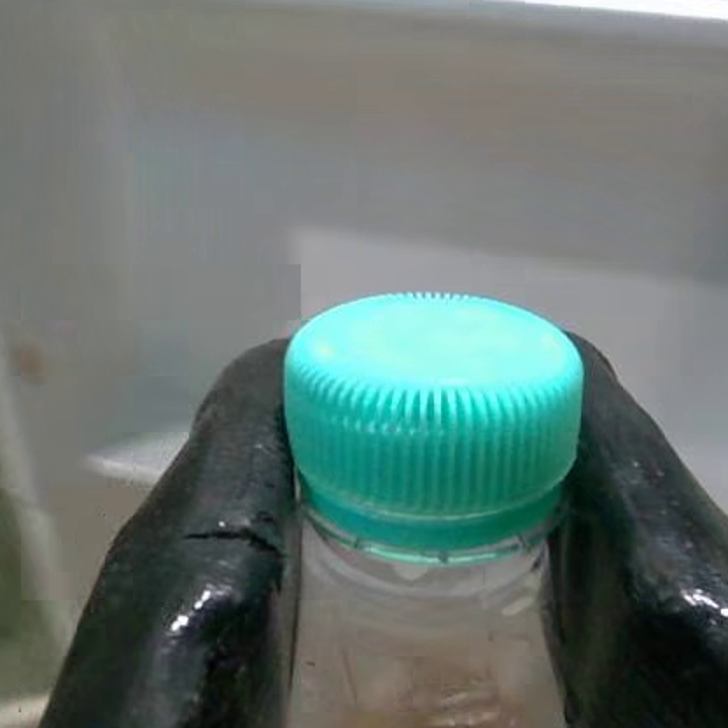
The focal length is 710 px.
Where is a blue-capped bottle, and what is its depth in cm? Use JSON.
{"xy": [433, 405], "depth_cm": 6.1}
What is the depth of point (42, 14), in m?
0.203
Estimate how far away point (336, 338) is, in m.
0.071
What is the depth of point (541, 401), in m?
0.063
